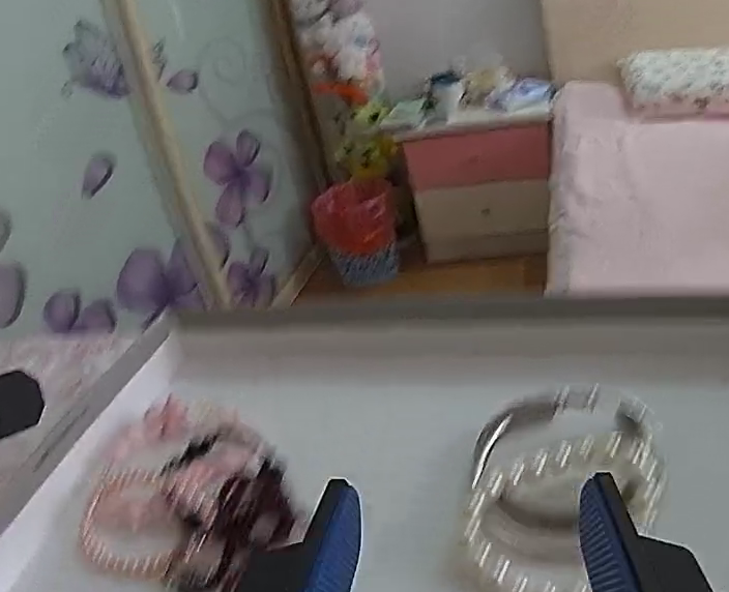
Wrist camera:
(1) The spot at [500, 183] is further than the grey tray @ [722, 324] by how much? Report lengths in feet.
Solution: About 5.3 ft
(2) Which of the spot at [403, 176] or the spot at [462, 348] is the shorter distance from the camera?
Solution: The spot at [462, 348]
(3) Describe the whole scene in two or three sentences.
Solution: The view is of a bedroom, with a pink bed, a pink and cream bedside cabinet covered in small items, and pale panels decorated with purple flowers. In the foreground, two gripper fingers with blue pads are over a light-coloured tray holding bracelet-like rings and a cluster of pink and dark accessories. The nearby items look blurred.
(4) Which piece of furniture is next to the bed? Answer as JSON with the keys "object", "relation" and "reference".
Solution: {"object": "bedside cabinet", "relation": "next to", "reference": "bed"}
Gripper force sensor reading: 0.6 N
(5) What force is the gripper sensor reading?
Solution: 0.6 N
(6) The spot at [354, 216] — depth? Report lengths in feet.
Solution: About 6.4 ft
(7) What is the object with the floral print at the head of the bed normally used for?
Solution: Resting your head on
